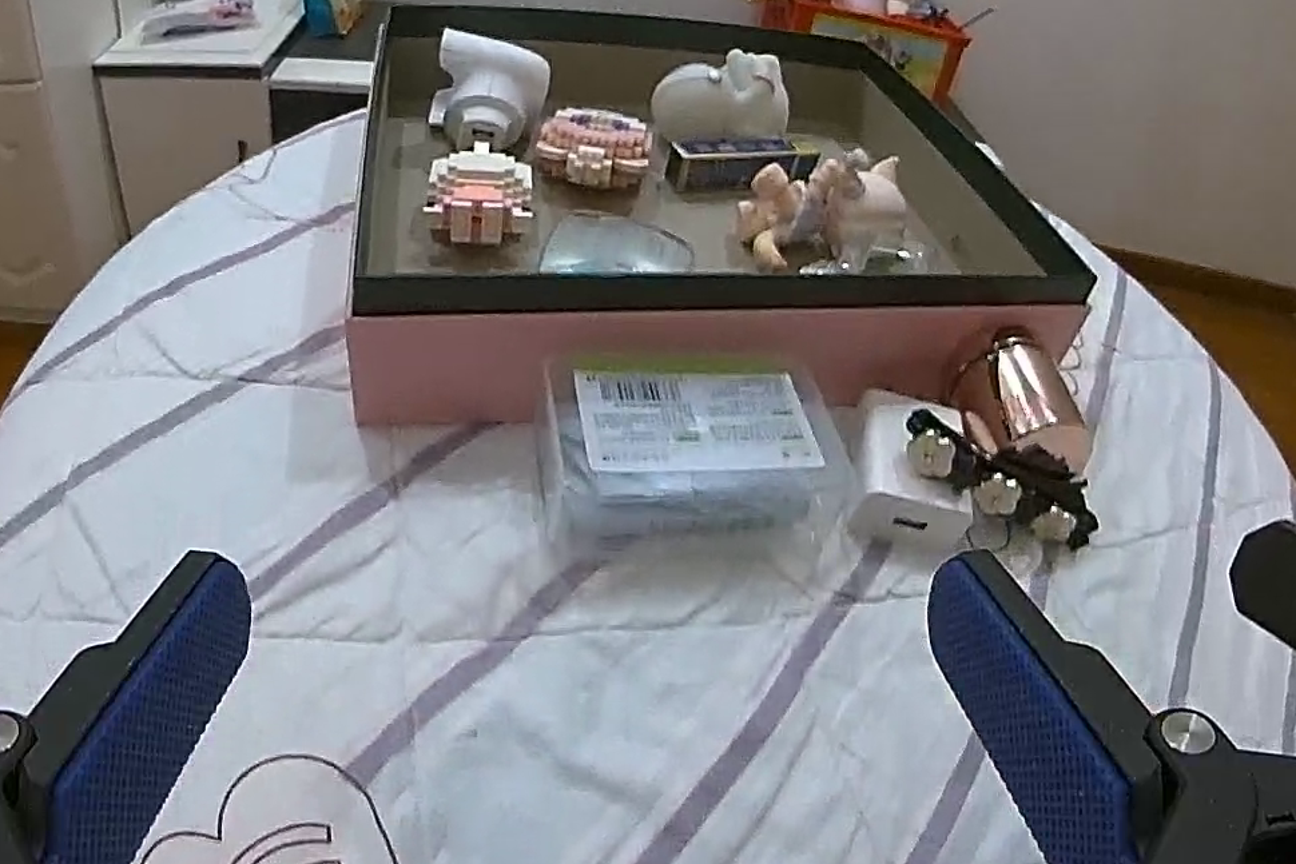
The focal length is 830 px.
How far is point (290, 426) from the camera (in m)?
0.255
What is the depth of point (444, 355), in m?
0.249
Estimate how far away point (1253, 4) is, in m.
1.328
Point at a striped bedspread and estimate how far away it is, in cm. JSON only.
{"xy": [531, 861], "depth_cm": 16.1}
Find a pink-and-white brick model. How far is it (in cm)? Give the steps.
Pixel: (478, 198)
Edges: (428, 194), (531, 194)
Span in pixels = 531 - 428 = 103 px
True span ≈ 4.1 cm
Distance = focal length * true span / span in pixels = 830 * 4.1 / 103 = 33.0 cm
